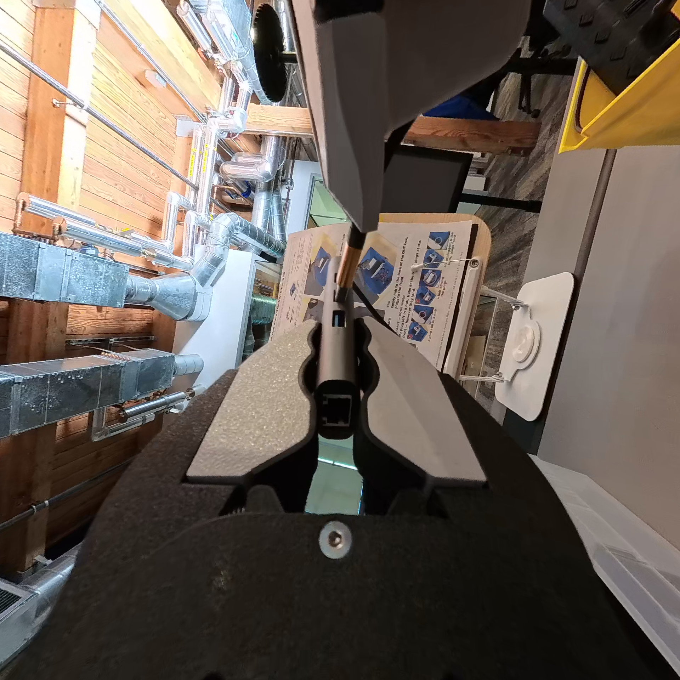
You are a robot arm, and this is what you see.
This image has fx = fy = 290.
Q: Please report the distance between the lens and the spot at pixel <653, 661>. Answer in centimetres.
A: About 20.7cm
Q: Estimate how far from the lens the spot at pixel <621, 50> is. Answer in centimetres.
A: About 25.5cm
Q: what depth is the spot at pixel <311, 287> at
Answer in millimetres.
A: About 577mm
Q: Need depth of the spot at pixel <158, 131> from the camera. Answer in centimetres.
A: About 275.6cm
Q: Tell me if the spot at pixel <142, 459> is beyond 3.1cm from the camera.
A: Yes
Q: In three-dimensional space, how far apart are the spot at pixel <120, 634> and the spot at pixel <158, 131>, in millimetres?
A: About 3816mm
